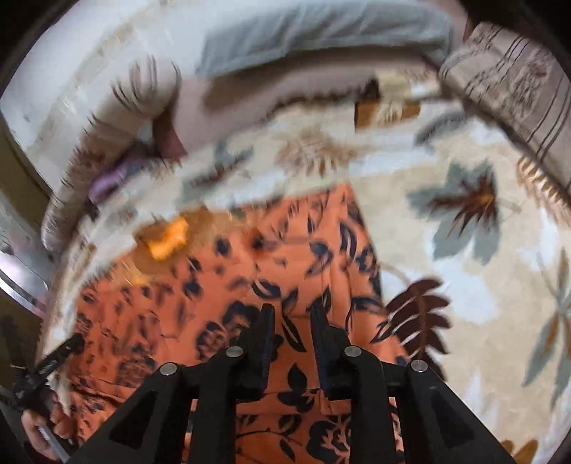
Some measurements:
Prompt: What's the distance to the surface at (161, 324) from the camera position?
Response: It's 7.0 inches away.

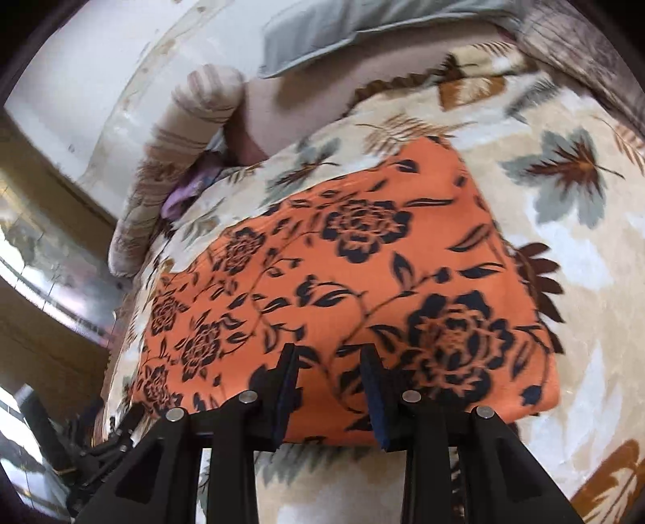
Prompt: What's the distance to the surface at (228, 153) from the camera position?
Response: It's 21.5 inches away.

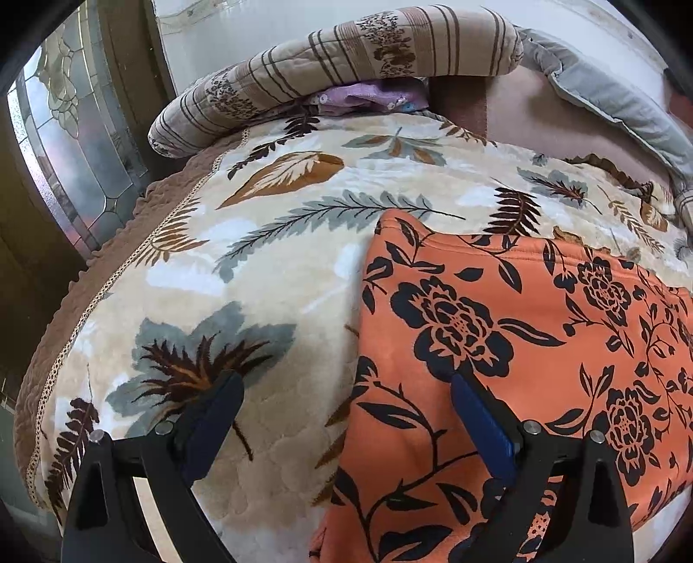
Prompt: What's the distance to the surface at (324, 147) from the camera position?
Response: It's 14.7 inches away.

